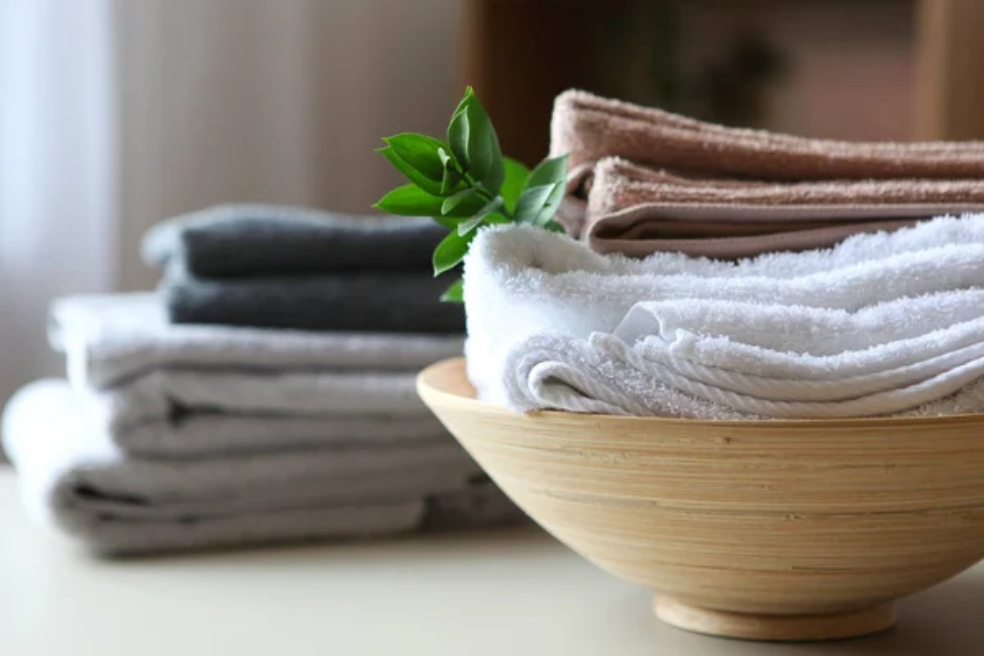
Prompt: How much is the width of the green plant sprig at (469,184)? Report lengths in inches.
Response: 3.6 inches

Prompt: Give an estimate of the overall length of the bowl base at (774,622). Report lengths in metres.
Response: 0.113 metres

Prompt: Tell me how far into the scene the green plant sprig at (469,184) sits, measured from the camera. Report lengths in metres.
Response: 0.928 metres

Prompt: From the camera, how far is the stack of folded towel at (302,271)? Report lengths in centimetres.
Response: 120.5 centimetres

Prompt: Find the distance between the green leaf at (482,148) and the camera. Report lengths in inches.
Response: 36.2 inches

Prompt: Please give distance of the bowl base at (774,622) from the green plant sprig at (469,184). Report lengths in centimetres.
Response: 25.4 centimetres

